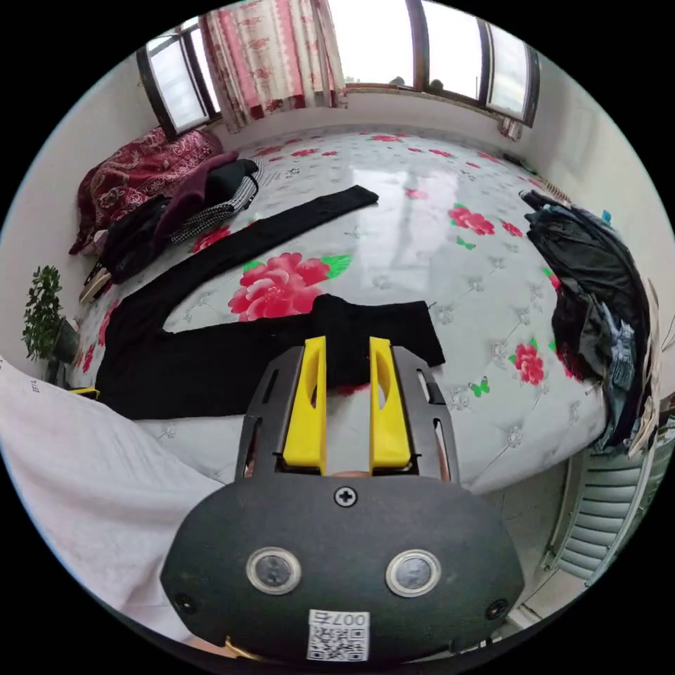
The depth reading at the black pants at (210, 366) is 13.2 inches.
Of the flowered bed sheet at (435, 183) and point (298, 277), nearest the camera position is point (298, 277).
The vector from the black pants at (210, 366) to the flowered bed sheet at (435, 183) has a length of 37.4 inches.
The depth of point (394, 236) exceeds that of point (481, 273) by 2.5 inches.
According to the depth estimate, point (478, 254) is 15.5 inches from the camera.
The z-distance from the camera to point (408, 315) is 13.3 inches.
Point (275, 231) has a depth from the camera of 18.7 inches.
